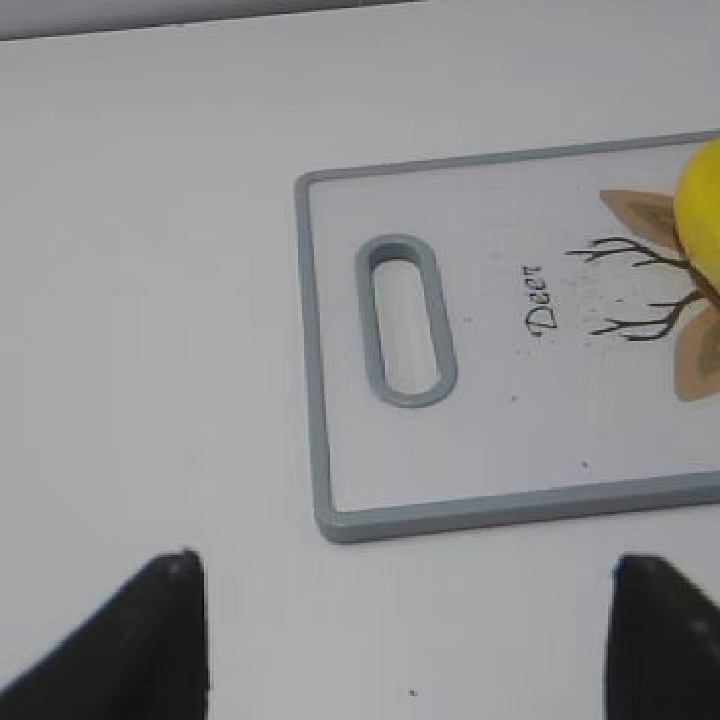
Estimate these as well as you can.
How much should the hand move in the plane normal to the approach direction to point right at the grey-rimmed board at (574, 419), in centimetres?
right: 7.5 centimetres, then down: 9.8 centimetres
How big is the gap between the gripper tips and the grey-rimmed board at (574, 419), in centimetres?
around 31.3 centimetres
